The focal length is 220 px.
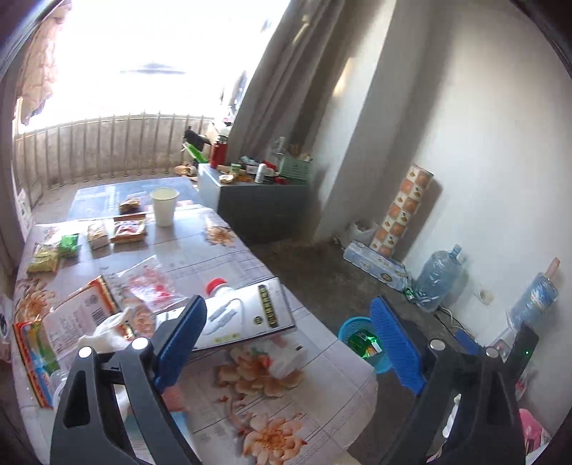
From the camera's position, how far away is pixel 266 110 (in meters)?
1.12

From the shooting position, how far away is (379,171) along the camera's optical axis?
1508 millimetres

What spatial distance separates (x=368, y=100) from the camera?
1.01 metres

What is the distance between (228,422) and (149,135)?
215.5cm

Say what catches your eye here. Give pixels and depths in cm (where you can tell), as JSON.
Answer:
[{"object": "flat box", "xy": [247, 315], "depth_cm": 26.9}, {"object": "table", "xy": [343, 397], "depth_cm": 26.9}, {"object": "clear wrapper", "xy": [150, 282]}, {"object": "paper cup", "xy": [163, 206], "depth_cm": 45.7}, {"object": "crumpled white tissue", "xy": [107, 332]}]

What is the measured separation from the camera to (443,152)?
3.826ft

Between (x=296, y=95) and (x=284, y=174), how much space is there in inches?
19.98

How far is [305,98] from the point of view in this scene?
1198 millimetres

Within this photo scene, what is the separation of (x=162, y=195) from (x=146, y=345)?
0.49 metres

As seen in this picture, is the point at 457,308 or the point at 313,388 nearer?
the point at 313,388

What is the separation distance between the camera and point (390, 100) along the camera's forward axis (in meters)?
1.10

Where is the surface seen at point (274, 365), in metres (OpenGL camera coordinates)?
(-0.016, -0.162, -0.253)

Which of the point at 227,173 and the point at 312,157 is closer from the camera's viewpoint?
the point at 227,173

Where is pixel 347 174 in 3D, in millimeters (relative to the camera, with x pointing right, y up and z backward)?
(383, 418, -1300)

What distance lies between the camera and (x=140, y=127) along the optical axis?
145.2 cm

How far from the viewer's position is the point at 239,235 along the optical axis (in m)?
1.20

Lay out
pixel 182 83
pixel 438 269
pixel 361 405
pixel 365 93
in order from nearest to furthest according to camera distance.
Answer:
1. pixel 361 405
2. pixel 365 93
3. pixel 438 269
4. pixel 182 83

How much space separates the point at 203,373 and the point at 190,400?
0.05m
